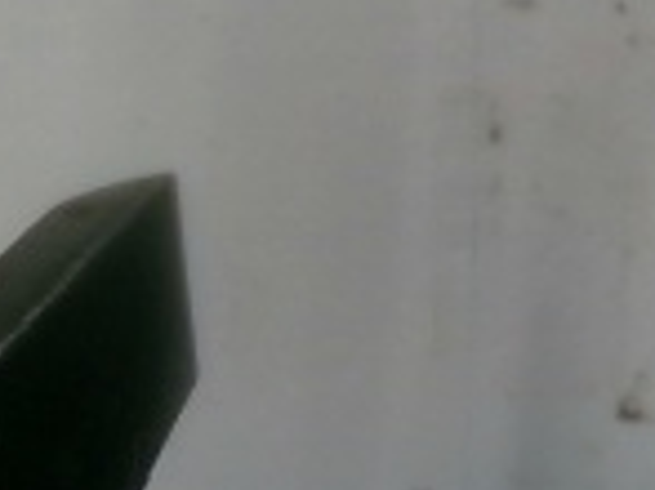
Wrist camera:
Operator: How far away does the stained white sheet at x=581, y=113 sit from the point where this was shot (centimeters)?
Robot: about 21.9 centimeters
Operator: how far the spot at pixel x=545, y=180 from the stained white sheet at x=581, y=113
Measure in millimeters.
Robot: about 18 millimeters
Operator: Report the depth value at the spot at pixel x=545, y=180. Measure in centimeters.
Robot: about 22.4 centimeters
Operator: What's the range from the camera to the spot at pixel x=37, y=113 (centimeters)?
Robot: about 25.8 centimeters
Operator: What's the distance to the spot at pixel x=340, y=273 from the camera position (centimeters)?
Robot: about 24.2 centimeters
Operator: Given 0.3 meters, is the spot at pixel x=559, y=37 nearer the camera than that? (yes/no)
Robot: yes
